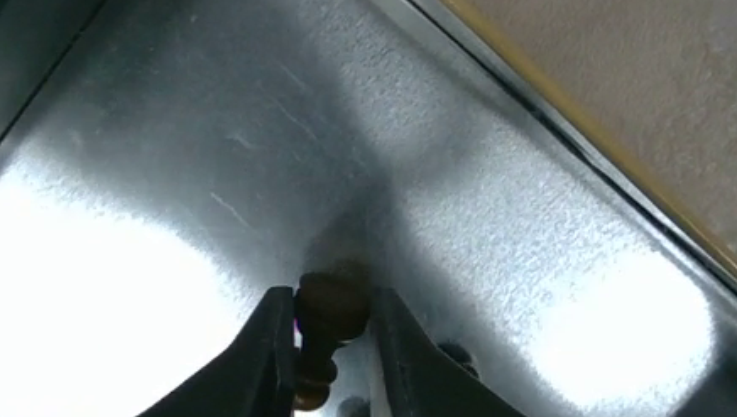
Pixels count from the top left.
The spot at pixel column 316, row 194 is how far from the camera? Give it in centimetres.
I'd estimate 16.4 centimetres.
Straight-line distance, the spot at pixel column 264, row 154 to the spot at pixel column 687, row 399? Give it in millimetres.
About 111 millimetres.
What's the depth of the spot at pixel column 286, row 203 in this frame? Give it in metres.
Around 0.164 metres.
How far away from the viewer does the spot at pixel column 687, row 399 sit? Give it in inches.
6.6 inches or so.
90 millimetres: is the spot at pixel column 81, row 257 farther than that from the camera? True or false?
True.
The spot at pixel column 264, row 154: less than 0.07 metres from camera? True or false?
False.
